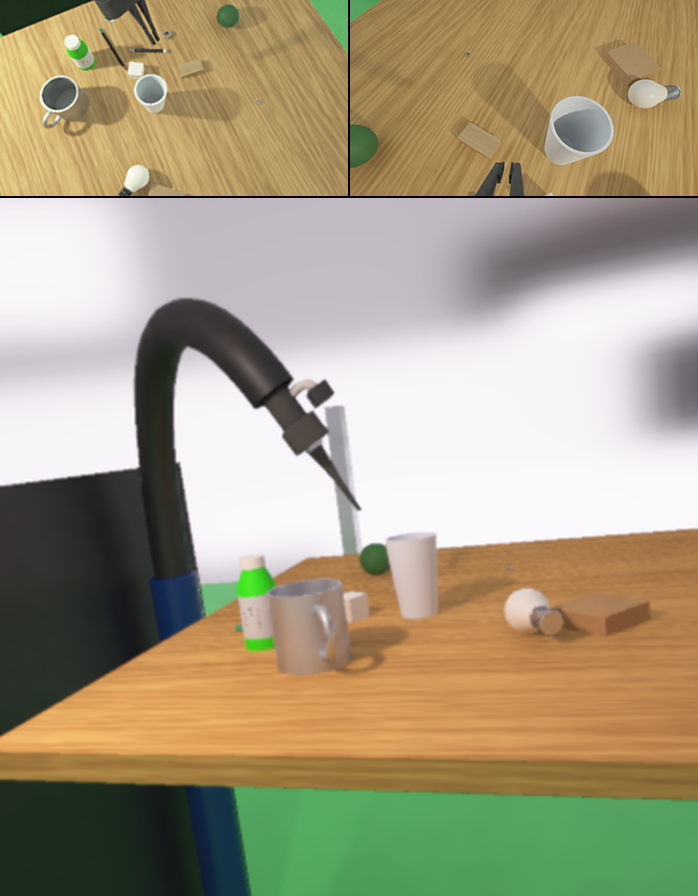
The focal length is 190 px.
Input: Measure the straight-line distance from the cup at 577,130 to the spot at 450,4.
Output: Roughly 16.0 inches.
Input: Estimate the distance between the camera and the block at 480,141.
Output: Close to 10.6 inches.
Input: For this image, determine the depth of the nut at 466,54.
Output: About 14.5 inches.
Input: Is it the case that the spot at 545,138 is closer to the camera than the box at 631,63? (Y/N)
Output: Y
